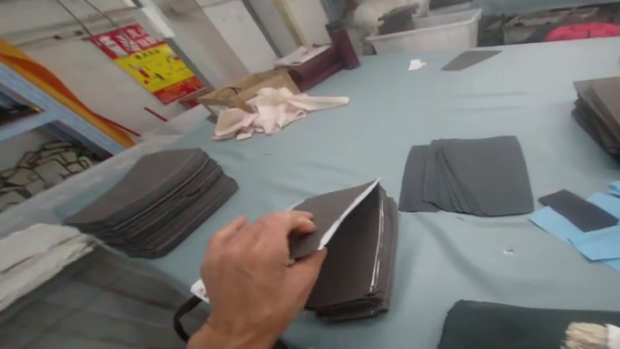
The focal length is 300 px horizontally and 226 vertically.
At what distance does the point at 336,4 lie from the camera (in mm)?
3900

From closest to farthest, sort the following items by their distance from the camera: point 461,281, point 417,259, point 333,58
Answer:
point 461,281
point 417,259
point 333,58

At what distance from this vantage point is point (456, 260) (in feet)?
1.03

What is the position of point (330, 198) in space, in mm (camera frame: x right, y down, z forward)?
(29, 44, 412)

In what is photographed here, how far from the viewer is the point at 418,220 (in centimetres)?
39.9

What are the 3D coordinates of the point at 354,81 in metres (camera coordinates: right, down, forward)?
(0.157, -0.420, 1.054)

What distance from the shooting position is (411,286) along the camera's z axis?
31.6 cm

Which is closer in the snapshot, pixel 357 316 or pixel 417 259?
pixel 357 316

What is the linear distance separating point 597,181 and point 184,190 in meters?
0.67

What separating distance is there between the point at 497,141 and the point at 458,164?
0.11 metres

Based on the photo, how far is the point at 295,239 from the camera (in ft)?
1.01

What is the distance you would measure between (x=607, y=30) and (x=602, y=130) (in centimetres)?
180.2

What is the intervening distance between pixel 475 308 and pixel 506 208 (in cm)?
18.3

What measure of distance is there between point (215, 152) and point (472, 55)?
90.0cm

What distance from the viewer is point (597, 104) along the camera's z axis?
36.8 cm

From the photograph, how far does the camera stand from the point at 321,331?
315 mm

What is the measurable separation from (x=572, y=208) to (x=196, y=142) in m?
1.02

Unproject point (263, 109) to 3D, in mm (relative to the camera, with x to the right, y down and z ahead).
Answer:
(-117, -241, 955)

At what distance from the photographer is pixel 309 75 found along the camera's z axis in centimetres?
112.6

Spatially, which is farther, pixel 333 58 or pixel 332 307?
pixel 333 58

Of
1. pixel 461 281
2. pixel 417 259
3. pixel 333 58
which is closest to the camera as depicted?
pixel 461 281

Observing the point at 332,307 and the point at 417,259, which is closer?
the point at 332,307

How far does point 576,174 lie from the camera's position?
0.34 metres
